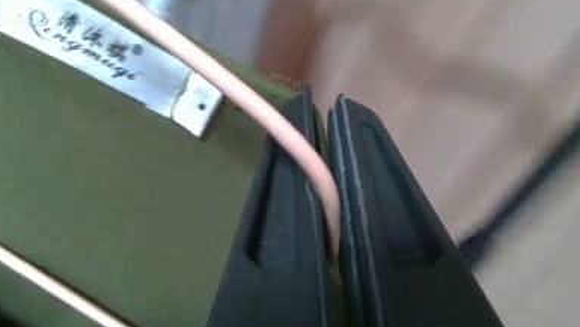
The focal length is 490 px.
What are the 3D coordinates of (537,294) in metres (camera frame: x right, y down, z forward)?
(0.409, 0.216, 0.824)

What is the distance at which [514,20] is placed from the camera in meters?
0.572

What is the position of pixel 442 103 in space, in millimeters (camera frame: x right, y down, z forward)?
(209, -83, 671)

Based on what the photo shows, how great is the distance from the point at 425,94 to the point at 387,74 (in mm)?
58

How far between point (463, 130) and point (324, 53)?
22.1 centimetres

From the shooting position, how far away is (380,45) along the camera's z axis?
64.9 centimetres

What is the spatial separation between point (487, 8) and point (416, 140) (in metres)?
0.217

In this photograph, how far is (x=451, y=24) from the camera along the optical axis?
600mm

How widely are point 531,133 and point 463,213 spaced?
17.4cm

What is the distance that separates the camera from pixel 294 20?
0.670 metres

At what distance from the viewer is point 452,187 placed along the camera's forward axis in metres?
0.751

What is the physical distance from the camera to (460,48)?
0.616 m

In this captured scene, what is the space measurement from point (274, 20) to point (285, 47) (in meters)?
0.042

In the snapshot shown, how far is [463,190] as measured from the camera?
74.7 cm

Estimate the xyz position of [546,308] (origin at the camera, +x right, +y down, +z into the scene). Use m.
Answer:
(0.429, 0.241, 0.834)

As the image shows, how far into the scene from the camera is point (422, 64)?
64.6cm

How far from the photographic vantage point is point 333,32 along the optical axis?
661mm

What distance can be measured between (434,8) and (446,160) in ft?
0.765
